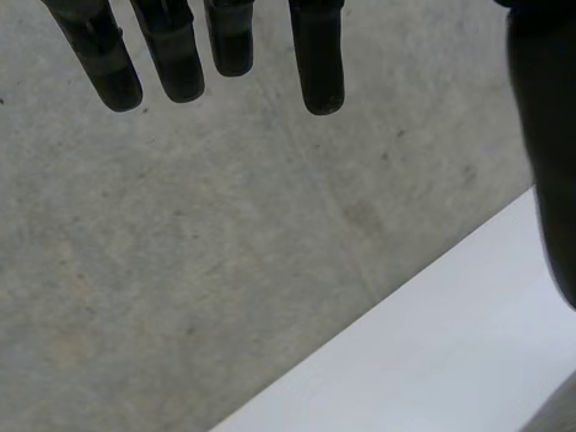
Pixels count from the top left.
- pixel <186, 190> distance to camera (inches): 20.0
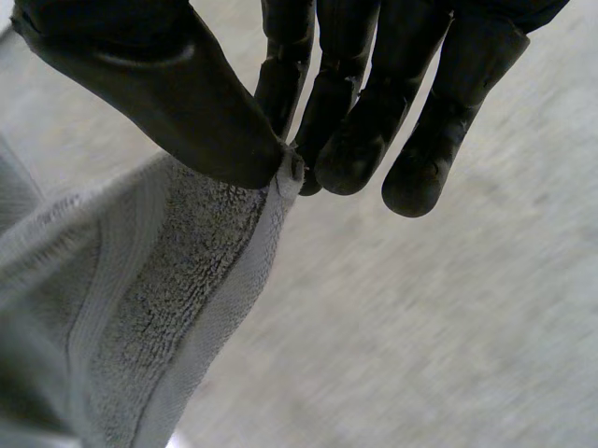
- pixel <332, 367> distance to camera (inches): 19.9
